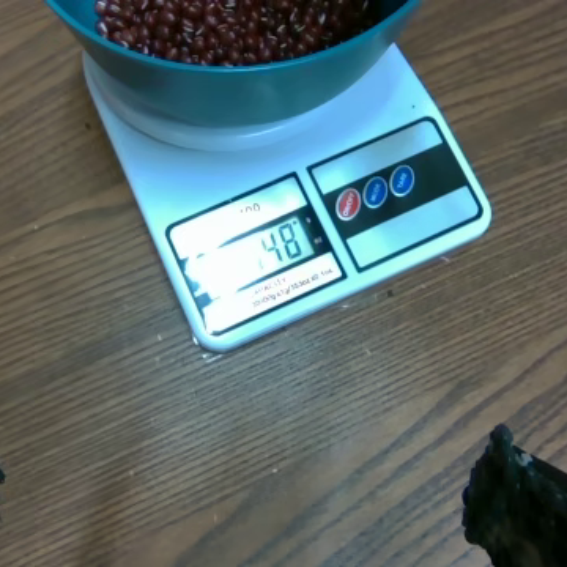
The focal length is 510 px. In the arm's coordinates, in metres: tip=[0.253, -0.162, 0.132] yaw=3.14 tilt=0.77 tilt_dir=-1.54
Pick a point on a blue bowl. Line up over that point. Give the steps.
Blue bowl: at (259, 93)
Spot straight below the gripper: (245, 455)
Offset right in the picture: about 0.007 m
Offset up in the picture: about 0.122 m
Picture right, in the arm's axes = (cos(yaw), sin(yaw)) = (cos(3.14), sin(3.14)) = (-1.000, 0.002)
Picture up, in the arm's axes = (-sin(yaw), cos(yaw)) = (-0.002, -1.000)
Move = offset right * picture right + offset up * picture up = 0.007 * (-1.000, 0.002) + 0.122 * (-0.002, -1.000) = (-0.007, -0.122) m
Target = tip + move = (0.253, -0.162) + (-0.007, -0.122) = (0.246, -0.284) m
Distance to move = sqrt((-0.007)^2 + (-0.122)^2) = 0.122 m
Lined up to begin with (within 0.02 m)? 0.122 >= 0.02, so no
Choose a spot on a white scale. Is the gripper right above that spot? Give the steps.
White scale: at (301, 205)
Spot straight below the gripper: (245, 455)
Offset right in the picture: about 0.027 m
Offset up in the picture: about 0.111 m
Picture right, in the arm's axes = (cos(yaw), sin(yaw)) = (cos(3.14), sin(3.14)) = (-1.000, 0.002)
Picture up, in the arm's axes = (-sin(yaw), cos(yaw)) = (-0.002, -1.000)
Move = offset right * picture right + offset up * picture up = 0.027 * (-1.000, 0.002) + 0.111 * (-0.002, -1.000) = (-0.027, -0.111) m
Target = tip + move = (0.253, -0.162) + (-0.027, -0.111) = (0.226, -0.273) m
Distance to move = sqrt((-0.027)^2 + (-0.111)^2) = 0.114 m
Lined up (within 0.02 m)? 0.114 >= 0.02, so no
